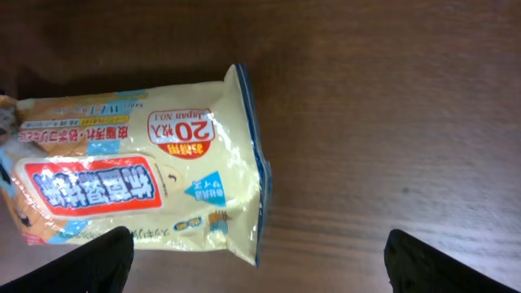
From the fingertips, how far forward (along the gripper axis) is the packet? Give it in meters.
0.065

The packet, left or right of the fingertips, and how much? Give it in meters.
0.070 to the left

